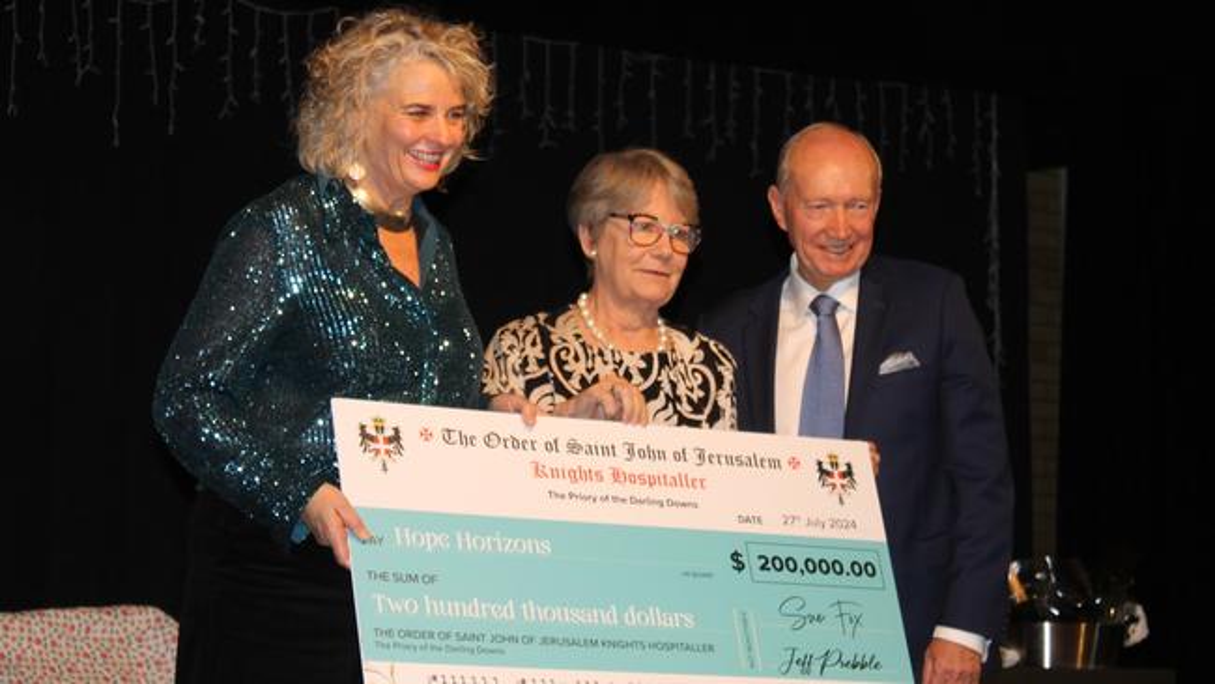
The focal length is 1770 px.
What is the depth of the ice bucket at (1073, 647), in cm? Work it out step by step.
Edge pixels: (1019, 644), (1124, 646)
Actual size ≈ 31.5 cm
Apparent size = sqrt((1124 - 1019)^2 + (646 - 644)^2) = 105 px
Depth = focal length * actual size / apparent size = 1770 * 31.5 / 105 = 531.0 cm
